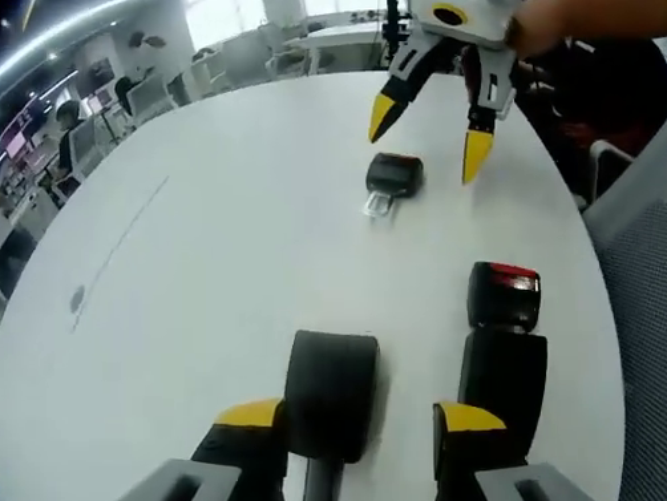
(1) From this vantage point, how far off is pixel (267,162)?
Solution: 366 mm
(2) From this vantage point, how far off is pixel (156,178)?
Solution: 416 mm
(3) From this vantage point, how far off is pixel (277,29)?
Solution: 2408 mm
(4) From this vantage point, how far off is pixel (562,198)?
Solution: 256 mm
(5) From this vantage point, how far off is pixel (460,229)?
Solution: 243 mm
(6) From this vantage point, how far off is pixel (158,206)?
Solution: 351 mm
